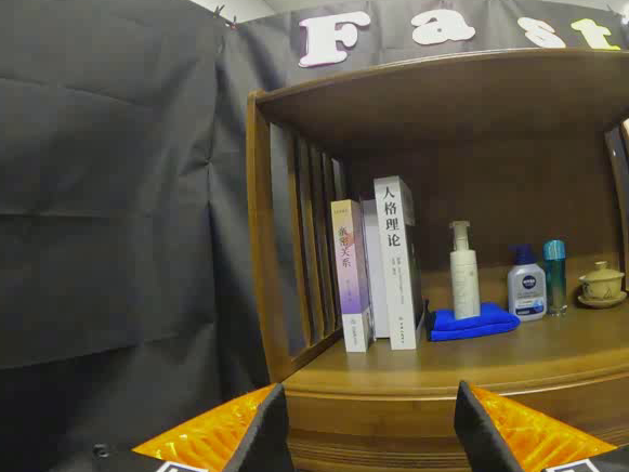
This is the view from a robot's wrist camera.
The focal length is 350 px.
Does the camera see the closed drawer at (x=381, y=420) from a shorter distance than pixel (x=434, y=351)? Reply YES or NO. YES
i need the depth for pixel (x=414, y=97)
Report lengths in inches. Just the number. 16.6
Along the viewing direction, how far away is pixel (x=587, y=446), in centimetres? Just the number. 6.3
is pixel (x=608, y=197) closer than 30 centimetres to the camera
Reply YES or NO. NO
